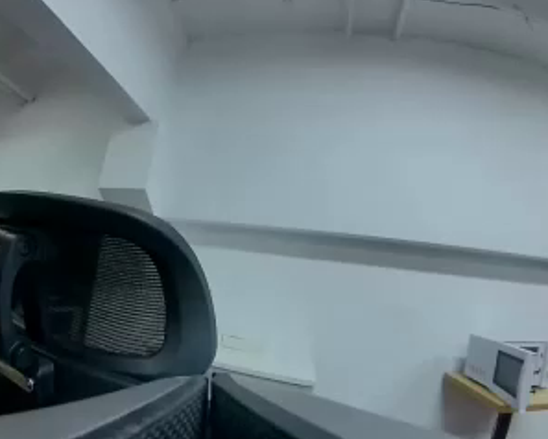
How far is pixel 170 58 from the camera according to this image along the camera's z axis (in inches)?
79.48

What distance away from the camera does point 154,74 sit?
5.962ft

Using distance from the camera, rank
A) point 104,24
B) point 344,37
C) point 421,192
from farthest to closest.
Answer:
point 344,37, point 421,192, point 104,24

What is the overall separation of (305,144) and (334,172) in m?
0.27

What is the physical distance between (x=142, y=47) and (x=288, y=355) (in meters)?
2.31

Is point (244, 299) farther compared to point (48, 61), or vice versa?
point (48, 61)

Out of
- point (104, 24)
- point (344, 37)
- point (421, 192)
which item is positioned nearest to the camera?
point (104, 24)

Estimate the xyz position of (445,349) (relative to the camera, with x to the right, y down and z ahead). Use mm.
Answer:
(1148, 812, 1629)

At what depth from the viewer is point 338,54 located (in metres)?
2.06

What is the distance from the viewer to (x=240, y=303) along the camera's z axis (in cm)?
183.4

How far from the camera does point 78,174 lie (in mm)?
2080

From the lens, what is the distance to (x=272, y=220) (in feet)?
5.81

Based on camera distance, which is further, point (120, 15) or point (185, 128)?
point (185, 128)

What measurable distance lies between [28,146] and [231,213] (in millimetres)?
2495

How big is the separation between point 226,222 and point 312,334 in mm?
926

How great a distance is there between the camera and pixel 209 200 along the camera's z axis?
6.035 feet

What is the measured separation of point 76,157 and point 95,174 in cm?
33.7

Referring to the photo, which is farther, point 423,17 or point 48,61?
point 48,61

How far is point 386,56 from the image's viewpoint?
2.02 metres

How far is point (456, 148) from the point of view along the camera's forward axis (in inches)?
70.41

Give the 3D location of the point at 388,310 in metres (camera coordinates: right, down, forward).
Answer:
(0.753, 0.574, 1.737)

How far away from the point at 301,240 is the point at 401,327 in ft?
2.84

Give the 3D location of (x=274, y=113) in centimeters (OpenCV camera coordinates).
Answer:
(1.4, -75.9, 196.4)
